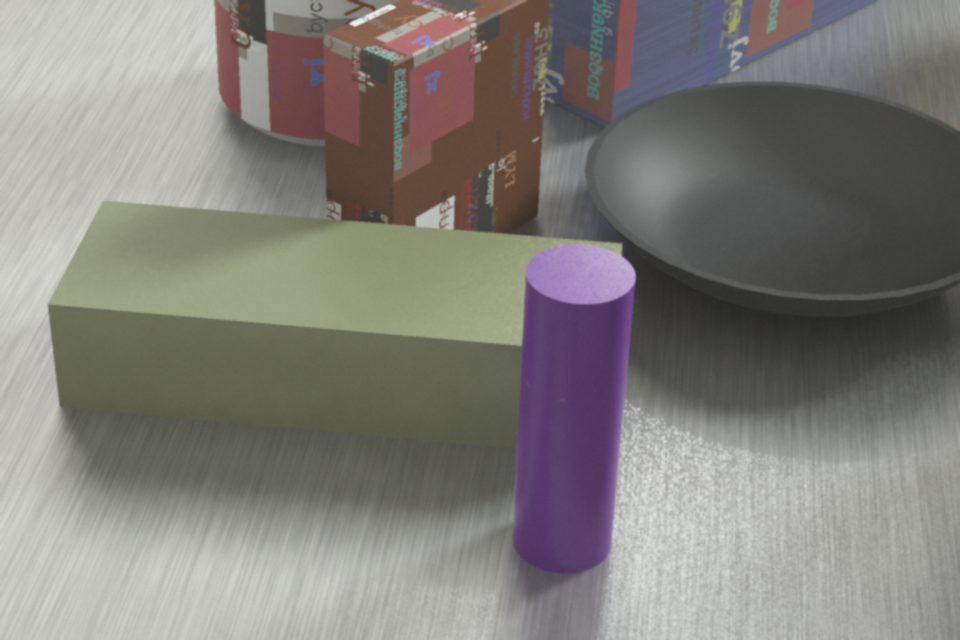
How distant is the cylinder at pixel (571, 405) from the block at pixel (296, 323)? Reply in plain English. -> The block at pixel (296, 323) and the cylinder at pixel (571, 405) sit about 9.7cm from each other.
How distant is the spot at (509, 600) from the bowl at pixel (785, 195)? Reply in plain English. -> The bowl at pixel (785, 195) and the spot at (509, 600) sit about 22.5cm from each other.
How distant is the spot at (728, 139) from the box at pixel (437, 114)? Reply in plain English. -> The box at pixel (437, 114) and the spot at (728, 139) sit about 13.5cm from each other.
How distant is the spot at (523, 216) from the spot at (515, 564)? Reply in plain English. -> The spot at (515, 564) and the spot at (523, 216) sit about 17.1cm from each other.
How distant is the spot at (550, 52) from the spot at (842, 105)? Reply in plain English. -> The spot at (842, 105) and the spot at (550, 52) sit about 11.0cm from each other.
